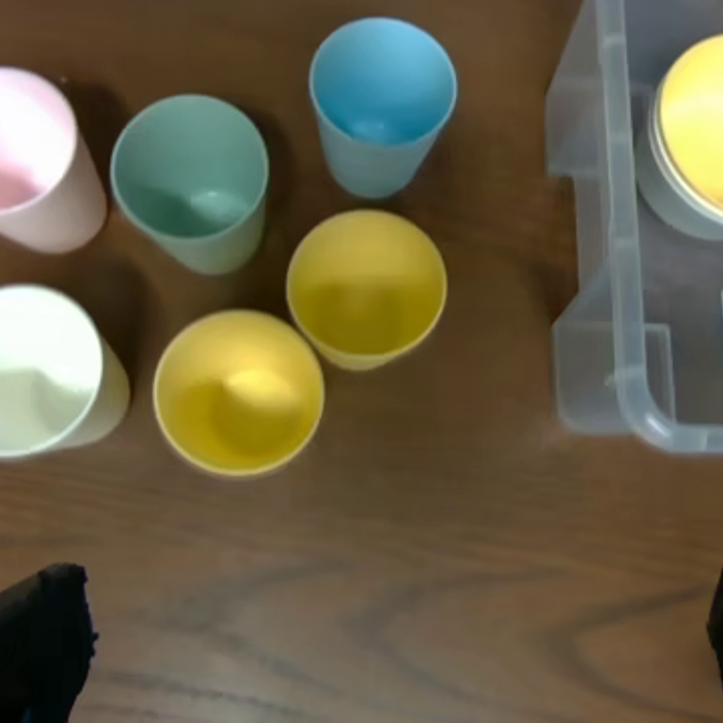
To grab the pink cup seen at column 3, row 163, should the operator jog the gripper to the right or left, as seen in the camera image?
left
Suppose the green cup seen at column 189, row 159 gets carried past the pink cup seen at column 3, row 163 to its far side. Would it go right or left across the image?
left
